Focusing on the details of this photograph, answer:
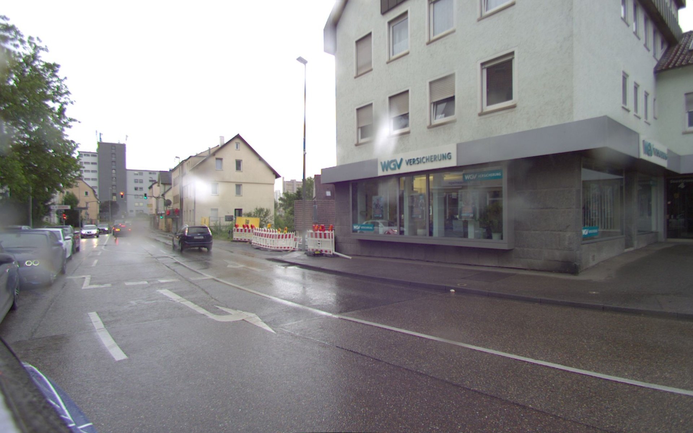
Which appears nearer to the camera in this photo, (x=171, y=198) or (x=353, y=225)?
(x=353, y=225)

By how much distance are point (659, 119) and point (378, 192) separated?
11619 millimetres

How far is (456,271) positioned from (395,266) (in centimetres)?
215

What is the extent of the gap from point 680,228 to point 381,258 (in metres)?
14.5

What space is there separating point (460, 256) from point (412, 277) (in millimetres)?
2374

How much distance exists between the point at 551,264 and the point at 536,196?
1.73m

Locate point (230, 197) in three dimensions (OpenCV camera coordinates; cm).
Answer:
(-1316, -206, 4262)

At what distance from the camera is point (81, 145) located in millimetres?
24467

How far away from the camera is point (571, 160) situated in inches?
344

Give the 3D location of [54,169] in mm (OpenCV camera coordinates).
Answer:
(-20905, -3287, 26281)

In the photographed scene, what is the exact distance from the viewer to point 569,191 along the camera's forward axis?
882 cm

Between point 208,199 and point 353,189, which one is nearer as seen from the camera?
point 353,189

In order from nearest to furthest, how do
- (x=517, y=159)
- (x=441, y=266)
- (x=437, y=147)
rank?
(x=517, y=159)
(x=441, y=266)
(x=437, y=147)

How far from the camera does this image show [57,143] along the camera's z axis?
23647 millimetres

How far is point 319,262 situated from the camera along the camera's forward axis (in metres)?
13.7

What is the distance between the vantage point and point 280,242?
20788 mm

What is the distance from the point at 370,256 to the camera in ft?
47.3

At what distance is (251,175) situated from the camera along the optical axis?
4394 cm

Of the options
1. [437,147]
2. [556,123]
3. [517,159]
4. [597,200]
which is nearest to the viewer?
[556,123]

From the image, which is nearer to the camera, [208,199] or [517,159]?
[517,159]

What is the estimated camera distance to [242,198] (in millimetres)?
43403

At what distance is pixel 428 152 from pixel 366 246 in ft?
15.9

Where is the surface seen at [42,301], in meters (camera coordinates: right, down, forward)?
(-5.99, 1.68, 7.22)
